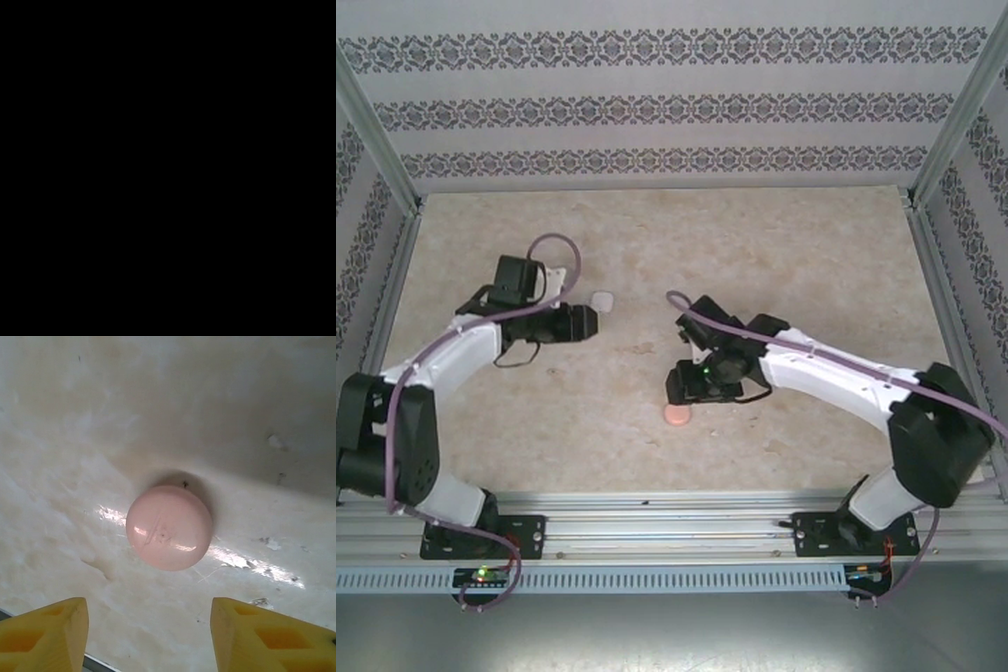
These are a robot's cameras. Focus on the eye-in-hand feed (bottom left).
What's the approach distance from the fingertips to the round pink plastic disc at pixel <169, 527>? In cm, please.
About 5.9cm.
Where does the round pink plastic disc at pixel <169, 527> sit, left or right, with respect to the gripper?
Right.
